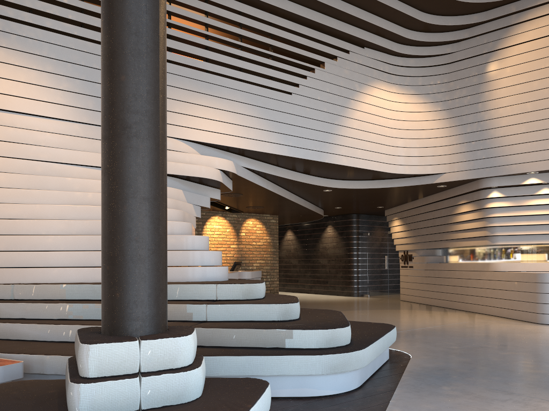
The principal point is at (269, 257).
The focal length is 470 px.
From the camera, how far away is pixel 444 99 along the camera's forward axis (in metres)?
9.40

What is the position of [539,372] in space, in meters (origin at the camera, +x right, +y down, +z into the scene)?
(2.69, 1.15, 4.71)

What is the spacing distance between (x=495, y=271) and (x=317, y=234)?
7335 millimetres

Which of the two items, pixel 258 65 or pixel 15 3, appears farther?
pixel 258 65

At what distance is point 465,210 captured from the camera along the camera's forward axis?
999cm

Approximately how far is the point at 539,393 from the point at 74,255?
185 inches

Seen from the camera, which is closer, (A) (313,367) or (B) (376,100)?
(A) (313,367)

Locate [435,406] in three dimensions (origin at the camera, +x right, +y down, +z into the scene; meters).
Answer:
(1.26, 1.15, 3.60)

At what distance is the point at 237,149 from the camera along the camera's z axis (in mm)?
7371

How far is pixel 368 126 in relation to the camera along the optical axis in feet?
29.5

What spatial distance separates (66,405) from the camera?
2519 mm

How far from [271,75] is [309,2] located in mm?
1417

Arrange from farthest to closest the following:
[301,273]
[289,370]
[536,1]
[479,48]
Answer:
[301,273]
[479,48]
[536,1]
[289,370]

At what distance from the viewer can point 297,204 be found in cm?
1136

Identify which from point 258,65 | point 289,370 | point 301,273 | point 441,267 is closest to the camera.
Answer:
point 289,370

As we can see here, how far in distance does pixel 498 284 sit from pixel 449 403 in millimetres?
6608

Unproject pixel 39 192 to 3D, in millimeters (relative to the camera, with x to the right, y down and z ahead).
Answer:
(-2645, -736, 5457)

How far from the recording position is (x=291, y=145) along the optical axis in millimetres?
7872

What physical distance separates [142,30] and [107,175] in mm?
844

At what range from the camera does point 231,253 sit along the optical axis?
13.0 meters

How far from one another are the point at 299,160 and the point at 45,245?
4473mm

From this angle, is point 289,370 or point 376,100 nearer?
point 289,370

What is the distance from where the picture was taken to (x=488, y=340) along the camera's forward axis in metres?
6.62
